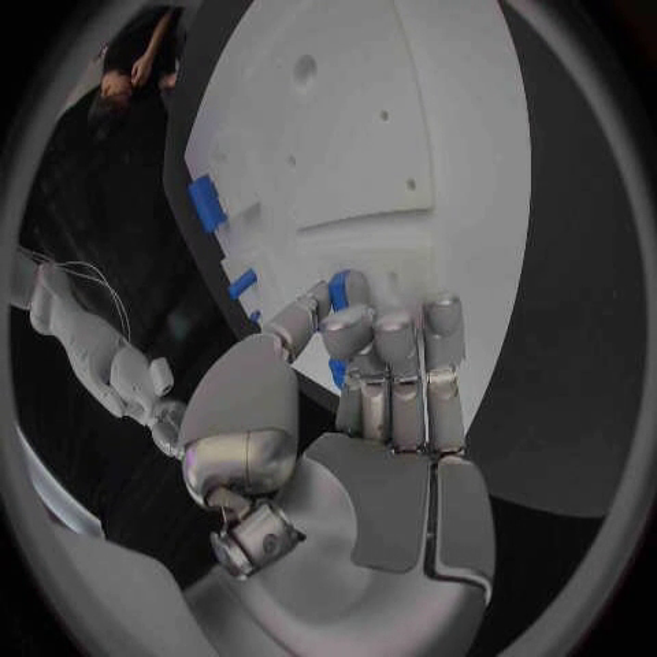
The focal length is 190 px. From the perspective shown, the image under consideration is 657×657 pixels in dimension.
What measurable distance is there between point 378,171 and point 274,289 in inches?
6.55

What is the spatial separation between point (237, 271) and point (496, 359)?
0.315 meters

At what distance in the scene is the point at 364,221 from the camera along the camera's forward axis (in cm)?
11.2

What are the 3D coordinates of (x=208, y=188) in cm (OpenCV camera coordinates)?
(-15.2, -13.8, 17.5)

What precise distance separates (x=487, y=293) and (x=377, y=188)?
0.081m

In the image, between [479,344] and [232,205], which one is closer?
[479,344]

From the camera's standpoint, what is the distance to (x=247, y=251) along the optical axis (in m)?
0.218

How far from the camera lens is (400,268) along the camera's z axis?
4.27 inches

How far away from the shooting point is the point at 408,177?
7.9cm

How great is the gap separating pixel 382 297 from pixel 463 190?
0.243 feet

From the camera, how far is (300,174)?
114mm

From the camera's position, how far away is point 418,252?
98 millimetres

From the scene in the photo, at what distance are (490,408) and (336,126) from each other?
0.681 feet

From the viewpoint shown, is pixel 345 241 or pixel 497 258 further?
pixel 345 241

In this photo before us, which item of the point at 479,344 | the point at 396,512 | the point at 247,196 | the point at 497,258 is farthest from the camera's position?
the point at 247,196

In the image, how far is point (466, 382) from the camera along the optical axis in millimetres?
128

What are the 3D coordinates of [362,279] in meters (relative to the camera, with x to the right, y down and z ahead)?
(0.019, -0.026, 0.122)

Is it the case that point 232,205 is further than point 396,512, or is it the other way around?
point 232,205

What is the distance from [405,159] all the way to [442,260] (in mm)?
49

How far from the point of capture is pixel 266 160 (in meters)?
0.126

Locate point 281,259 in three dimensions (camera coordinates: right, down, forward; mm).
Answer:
(-53, -57, 184)

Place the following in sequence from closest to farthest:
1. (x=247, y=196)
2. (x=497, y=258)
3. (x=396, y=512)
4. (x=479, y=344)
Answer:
1. (x=396, y=512)
2. (x=497, y=258)
3. (x=479, y=344)
4. (x=247, y=196)

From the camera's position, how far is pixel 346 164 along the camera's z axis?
93 millimetres
